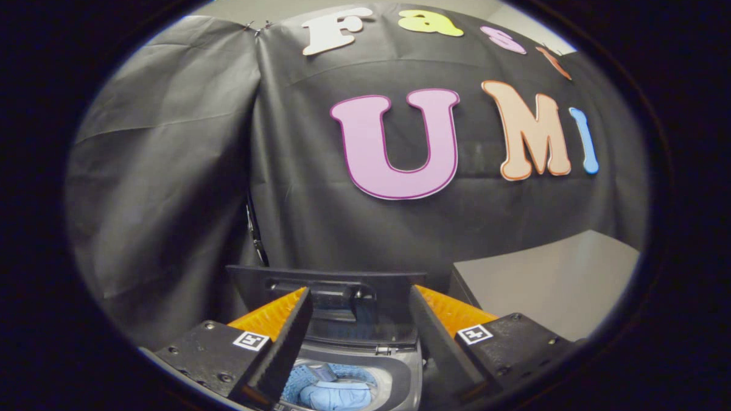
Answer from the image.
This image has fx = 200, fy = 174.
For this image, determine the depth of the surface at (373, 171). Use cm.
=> 46.7 centimeters
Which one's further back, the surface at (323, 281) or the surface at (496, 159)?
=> the surface at (496, 159)
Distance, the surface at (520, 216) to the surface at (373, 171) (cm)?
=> 41.2 centimeters
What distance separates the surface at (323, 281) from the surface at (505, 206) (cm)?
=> 45.7 centimeters
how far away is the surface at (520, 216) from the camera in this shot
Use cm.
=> 40.9 centimeters
